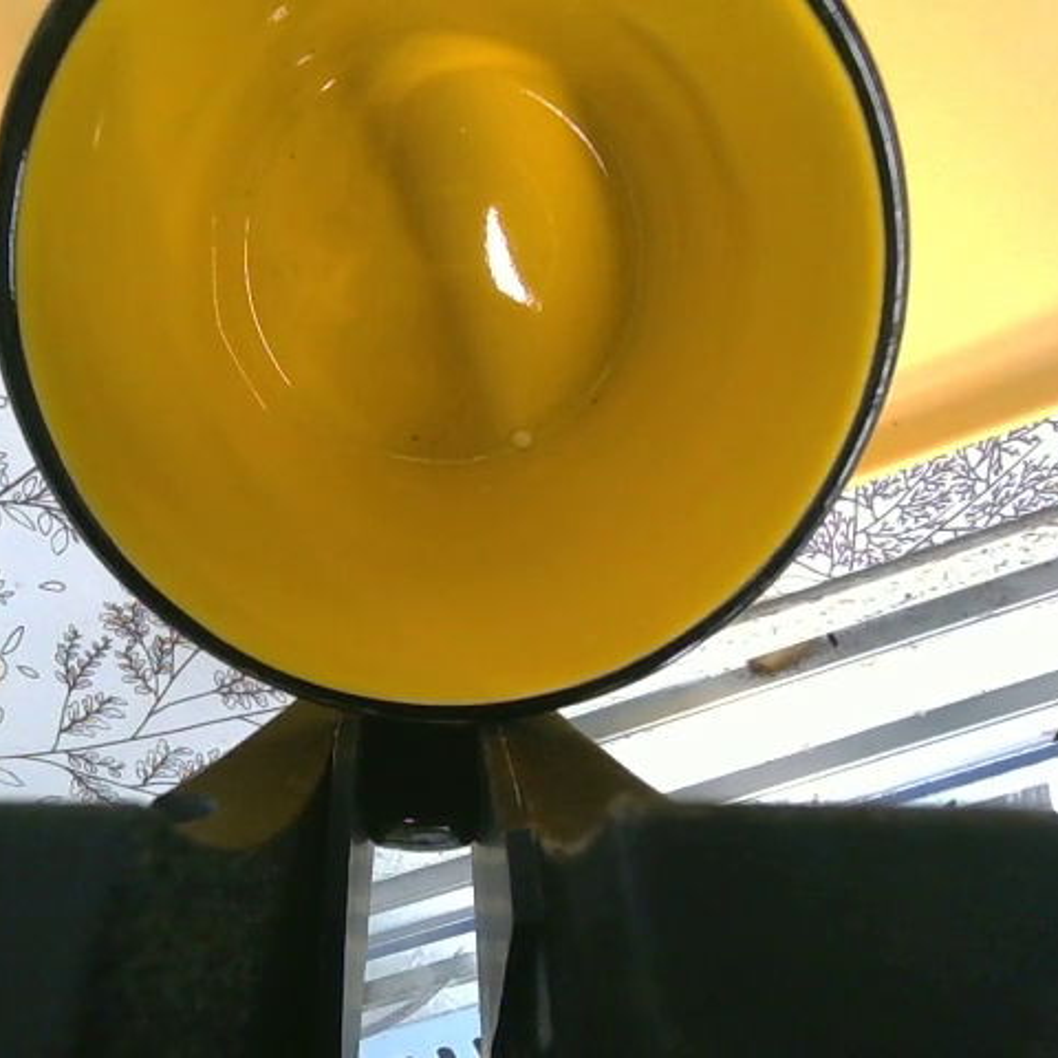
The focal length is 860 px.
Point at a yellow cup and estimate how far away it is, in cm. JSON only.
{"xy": [450, 336], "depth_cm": 15.0}
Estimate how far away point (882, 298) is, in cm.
8.3
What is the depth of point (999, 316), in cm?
16.3
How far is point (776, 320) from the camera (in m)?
0.100
